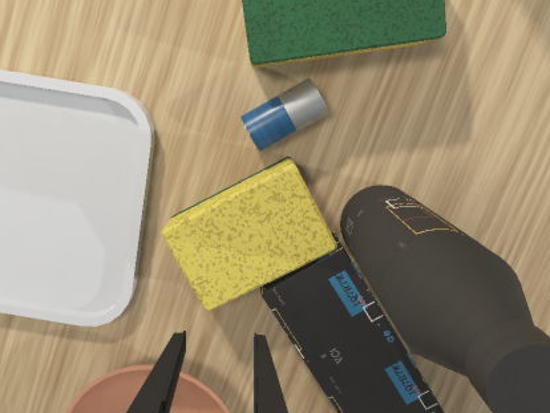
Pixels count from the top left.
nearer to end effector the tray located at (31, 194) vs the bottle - the bottle
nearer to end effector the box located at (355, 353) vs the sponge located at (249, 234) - the sponge
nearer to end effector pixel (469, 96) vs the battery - the battery
